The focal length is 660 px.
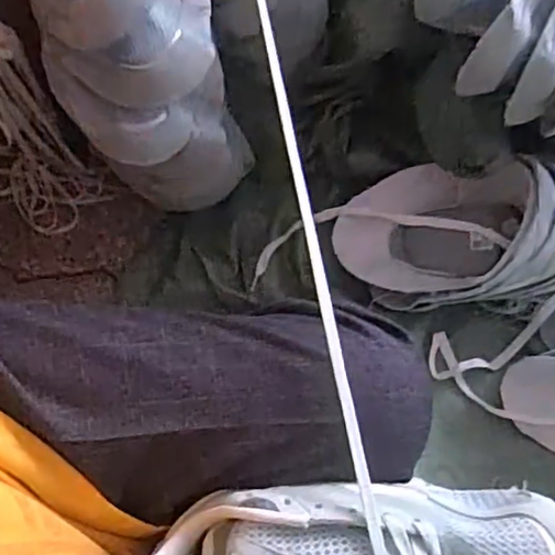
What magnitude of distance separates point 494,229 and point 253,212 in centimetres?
28.9

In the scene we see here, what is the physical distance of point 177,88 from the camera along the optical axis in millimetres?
627

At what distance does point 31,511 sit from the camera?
1.044ft

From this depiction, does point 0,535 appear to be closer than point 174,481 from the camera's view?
Yes

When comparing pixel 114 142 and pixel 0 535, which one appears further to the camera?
pixel 114 142

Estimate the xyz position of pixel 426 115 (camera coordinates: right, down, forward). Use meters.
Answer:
(0.169, -0.175, 0.803)

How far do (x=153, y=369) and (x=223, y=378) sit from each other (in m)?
0.039

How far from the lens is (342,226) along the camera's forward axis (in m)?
0.829

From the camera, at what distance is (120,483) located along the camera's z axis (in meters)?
0.346

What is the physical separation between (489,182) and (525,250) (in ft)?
0.319

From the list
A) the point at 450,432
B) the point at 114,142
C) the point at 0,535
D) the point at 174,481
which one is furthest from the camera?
the point at 450,432

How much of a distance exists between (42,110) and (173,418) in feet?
1.626

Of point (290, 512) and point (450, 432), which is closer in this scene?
point (290, 512)

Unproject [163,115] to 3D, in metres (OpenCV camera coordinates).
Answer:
(-0.109, -0.146, 0.663)

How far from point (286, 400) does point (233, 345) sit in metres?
0.044

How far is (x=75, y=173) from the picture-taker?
0.873m

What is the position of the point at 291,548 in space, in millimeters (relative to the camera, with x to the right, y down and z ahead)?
(7, 136, 310)

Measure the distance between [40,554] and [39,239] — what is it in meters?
0.622

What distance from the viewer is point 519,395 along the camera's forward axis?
77.7cm

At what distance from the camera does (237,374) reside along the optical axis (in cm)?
35.2

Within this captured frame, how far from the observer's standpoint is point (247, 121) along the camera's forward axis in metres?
0.870

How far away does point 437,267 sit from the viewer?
2.610 ft

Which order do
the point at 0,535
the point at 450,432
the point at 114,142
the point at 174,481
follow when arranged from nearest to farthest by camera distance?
the point at 0,535 → the point at 174,481 → the point at 114,142 → the point at 450,432
